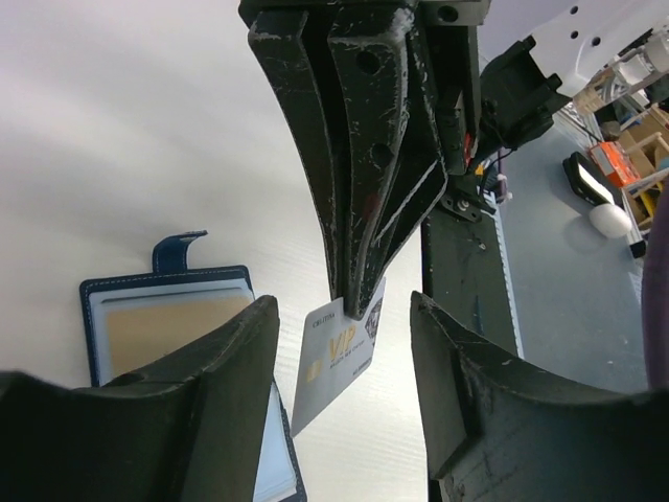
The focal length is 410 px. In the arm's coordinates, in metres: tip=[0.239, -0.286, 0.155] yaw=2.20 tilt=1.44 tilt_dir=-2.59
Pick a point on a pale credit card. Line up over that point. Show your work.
Pale credit card: at (338, 342)
Where the gripper would land: (320, 319)
Gap right in the picture ~ 0.018 m
Gap up in the picture ~ -0.001 m
Picture right, in the arm's axes = (cos(yaw), sin(yaw)) = (cos(2.20), sin(2.20)) = (-0.589, 0.808)
Picture up, in the arm's axes = (-sin(yaw), cos(yaw)) = (-0.808, -0.589)
Move = gap right * picture right + gap up * picture up = 0.018 * (-0.589, 0.808) + (-0.001) * (-0.808, -0.589) = (-0.010, 0.015) m
Goal = tip + move = (0.239, -0.286) + (-0.010, 0.015) = (0.229, -0.271) m
Length of the move = sqrt((-0.010)**2 + 0.015**2) = 0.018 m
Lined up to begin with (within 0.02 m)? 0.018 < 0.02, so yes
